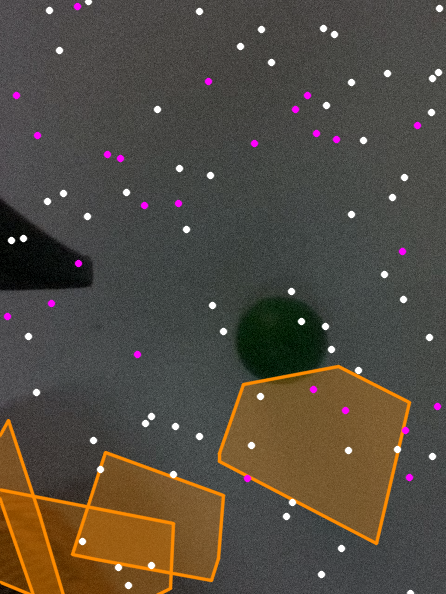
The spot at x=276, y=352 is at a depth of 262 mm.
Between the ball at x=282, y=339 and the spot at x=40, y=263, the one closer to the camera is the spot at x=40, y=263.
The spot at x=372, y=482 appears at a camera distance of 321 mm.
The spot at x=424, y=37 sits 306 mm from the camera.
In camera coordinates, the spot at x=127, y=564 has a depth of 302 mm.
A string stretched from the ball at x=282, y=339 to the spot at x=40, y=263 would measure 166 mm.
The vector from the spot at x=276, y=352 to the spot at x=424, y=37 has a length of 189 mm.
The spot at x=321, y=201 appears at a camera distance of 304 mm.
